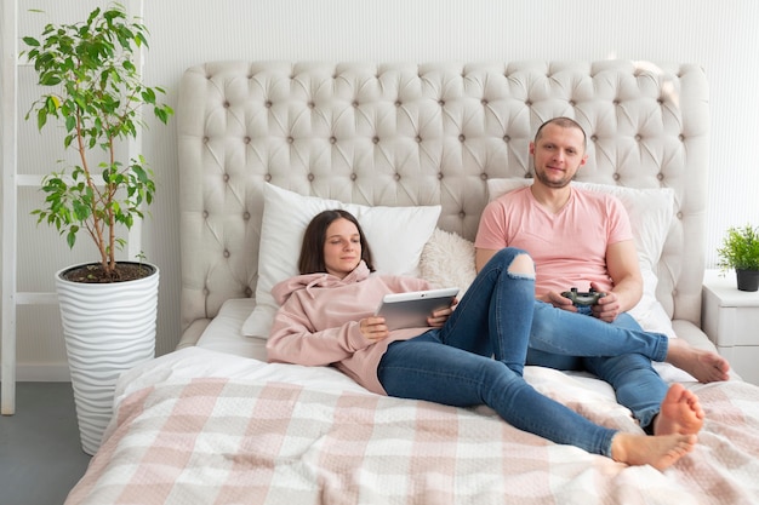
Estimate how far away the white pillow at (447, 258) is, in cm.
259.8
